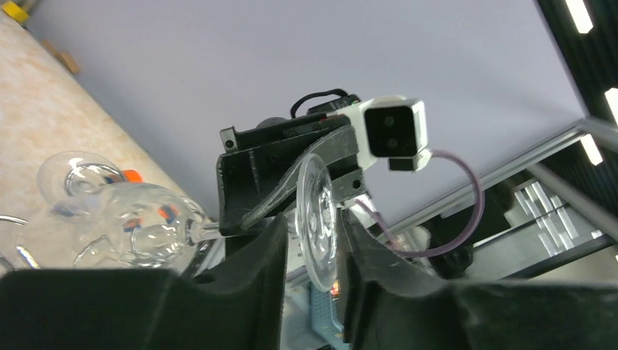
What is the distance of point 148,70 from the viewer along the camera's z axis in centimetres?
83.2

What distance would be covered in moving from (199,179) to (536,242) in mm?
4848

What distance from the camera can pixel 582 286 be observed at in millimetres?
33

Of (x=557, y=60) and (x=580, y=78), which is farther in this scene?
(x=580, y=78)

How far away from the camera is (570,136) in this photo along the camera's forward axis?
750 millimetres

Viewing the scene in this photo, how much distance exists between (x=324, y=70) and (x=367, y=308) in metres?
0.761

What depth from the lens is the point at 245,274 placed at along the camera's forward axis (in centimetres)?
7.6

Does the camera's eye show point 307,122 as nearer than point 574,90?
Yes

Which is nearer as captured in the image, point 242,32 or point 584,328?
point 584,328

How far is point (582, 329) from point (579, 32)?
11.416 ft

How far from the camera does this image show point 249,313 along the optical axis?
0.052 m

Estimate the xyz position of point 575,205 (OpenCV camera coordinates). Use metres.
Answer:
(3.362, 0.380, 3.932)

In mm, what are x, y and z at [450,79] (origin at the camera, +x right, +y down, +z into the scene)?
(333, -224, 744)

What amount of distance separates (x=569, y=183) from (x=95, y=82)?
5.354m

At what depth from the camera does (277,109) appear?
835mm

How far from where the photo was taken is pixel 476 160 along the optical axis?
2.699 ft

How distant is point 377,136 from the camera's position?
25.9 centimetres
